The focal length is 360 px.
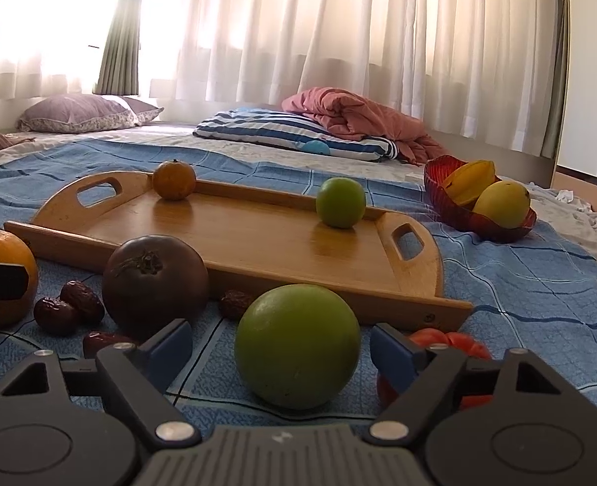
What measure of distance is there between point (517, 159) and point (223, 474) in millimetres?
2051

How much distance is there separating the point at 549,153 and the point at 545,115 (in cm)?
20.4

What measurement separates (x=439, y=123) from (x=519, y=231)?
1322 millimetres

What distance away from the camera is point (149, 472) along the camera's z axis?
44 mm

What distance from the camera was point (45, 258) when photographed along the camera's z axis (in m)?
0.25

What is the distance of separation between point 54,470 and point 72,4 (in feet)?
6.51

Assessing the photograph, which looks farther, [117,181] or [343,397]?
[117,181]

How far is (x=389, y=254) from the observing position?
36.1 cm

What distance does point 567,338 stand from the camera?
24.0cm

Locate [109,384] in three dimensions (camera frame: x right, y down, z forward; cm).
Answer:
(-4.2, 3.2, 7.1)

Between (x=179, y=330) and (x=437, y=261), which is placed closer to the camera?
(x=179, y=330)

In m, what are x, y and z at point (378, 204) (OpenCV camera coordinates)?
(0.129, -0.062, 0.580)

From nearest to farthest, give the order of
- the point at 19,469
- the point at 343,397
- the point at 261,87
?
the point at 19,469 → the point at 343,397 → the point at 261,87

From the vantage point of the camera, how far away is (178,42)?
1.63 meters

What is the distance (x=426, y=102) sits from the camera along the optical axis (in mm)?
1629

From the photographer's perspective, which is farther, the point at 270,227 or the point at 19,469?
the point at 270,227

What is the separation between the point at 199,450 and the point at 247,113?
144.7cm

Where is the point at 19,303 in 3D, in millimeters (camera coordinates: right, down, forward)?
(-160, 36, 165)

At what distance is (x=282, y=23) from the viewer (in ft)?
5.16

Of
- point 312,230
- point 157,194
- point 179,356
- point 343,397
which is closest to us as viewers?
point 179,356

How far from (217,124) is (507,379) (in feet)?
4.37

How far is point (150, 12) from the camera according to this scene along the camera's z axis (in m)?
1.57

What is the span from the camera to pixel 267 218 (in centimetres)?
41.9
